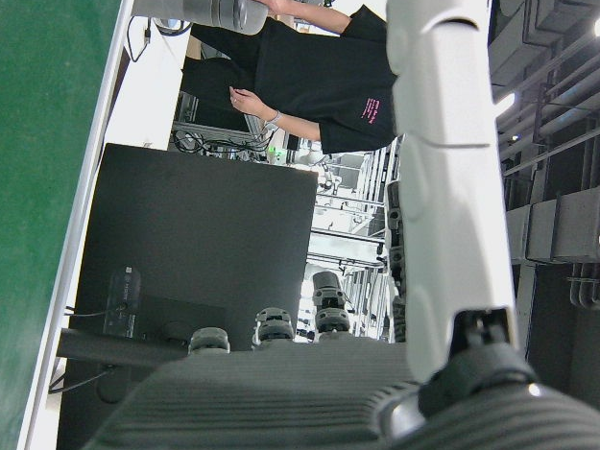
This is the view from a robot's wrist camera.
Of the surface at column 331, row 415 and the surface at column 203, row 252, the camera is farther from the surface at column 203, row 252.
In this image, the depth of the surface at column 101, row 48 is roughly 24.3 centimeters.
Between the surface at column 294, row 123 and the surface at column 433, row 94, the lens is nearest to the surface at column 433, row 94.
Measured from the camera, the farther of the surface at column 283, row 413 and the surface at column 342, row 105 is the surface at column 342, row 105.
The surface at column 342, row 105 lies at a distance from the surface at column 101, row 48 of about 167.5 centimeters.
